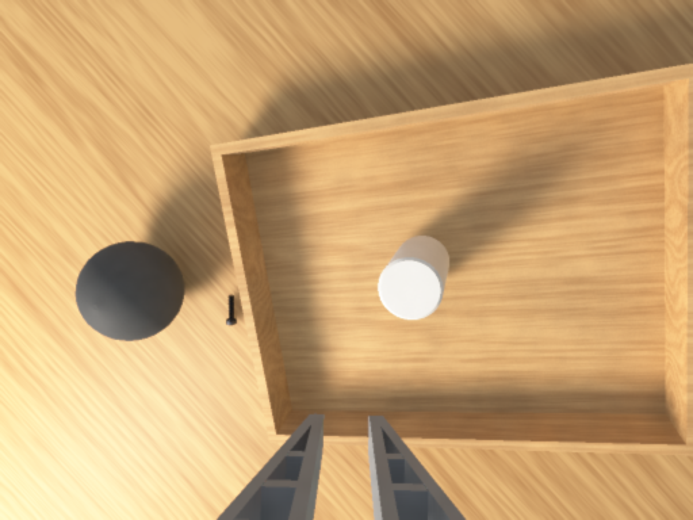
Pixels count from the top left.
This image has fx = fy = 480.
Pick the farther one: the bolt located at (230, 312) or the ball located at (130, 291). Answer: The bolt
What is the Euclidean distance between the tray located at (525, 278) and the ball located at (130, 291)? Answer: 0.237 meters
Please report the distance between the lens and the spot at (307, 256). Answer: 0.315 meters
